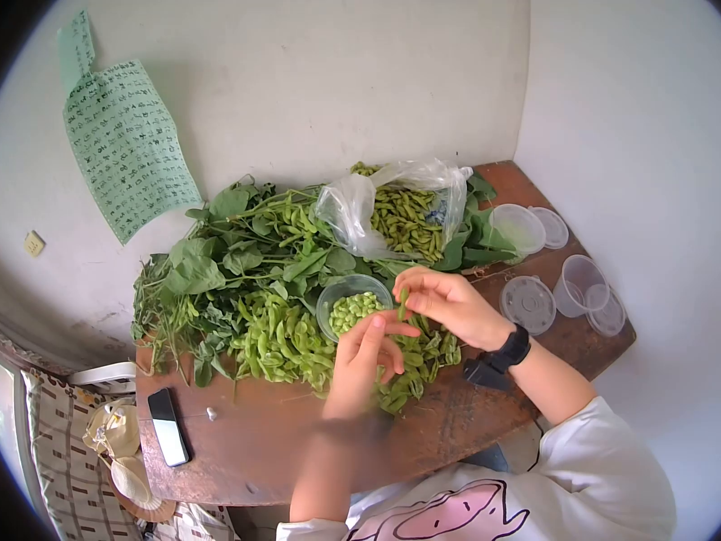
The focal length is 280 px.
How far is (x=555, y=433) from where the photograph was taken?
25.3 cm

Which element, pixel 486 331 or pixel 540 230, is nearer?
pixel 486 331

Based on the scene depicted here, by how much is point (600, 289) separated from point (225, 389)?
76.8cm

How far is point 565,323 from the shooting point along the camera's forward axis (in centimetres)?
41.1

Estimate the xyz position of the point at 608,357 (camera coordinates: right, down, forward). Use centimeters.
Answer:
(47.1, 17.1, 34.8)

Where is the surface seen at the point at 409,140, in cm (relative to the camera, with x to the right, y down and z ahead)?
(10.6, -29.0, 56.2)

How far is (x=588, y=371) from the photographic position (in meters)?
0.35

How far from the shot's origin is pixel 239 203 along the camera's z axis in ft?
1.58

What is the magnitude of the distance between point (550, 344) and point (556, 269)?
172mm

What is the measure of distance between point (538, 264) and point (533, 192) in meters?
0.22

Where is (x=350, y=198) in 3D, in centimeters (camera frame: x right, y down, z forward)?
(-1.6, -11.3, 42.5)

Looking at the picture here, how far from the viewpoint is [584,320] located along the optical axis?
405 mm

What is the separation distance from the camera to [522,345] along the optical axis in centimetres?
28.4

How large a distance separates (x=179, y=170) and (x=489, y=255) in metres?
0.61

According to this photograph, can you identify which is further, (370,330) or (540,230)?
(540,230)

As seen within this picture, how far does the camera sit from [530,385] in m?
0.29

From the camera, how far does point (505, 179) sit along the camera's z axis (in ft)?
2.00

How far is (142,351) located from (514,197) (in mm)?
961

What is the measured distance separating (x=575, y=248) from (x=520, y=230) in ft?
0.64

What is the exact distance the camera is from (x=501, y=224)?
18.32 inches
